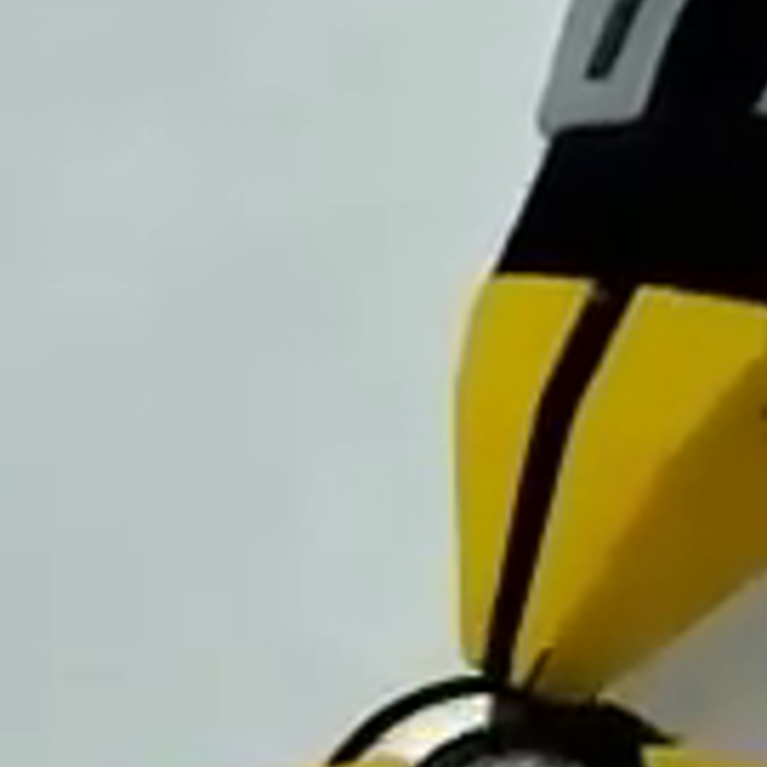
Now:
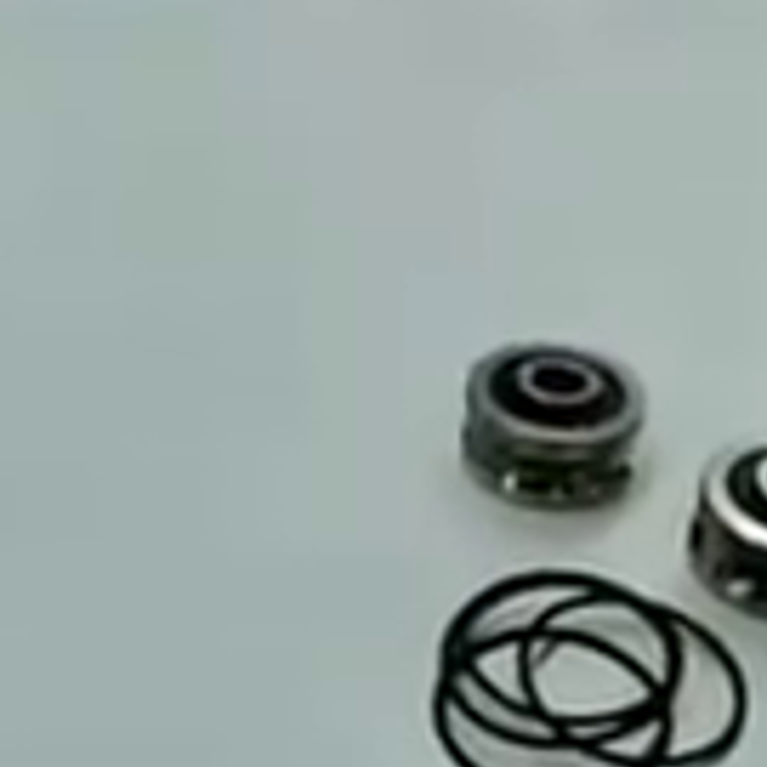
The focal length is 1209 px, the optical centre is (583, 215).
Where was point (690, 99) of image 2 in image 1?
[416, 6]
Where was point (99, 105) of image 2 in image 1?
out of view
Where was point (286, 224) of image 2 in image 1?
out of view
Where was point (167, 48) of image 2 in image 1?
out of view
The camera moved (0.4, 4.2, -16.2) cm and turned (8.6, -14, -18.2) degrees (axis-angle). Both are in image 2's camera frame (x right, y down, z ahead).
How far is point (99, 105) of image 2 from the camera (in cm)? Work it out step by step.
Match in image 1: out of view, so can't triangulate
Depth by eye ~ 45.1 cm
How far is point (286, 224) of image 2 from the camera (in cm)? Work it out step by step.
Match in image 1: out of view, so can't triangulate
Depth by eye ~ 37.9 cm
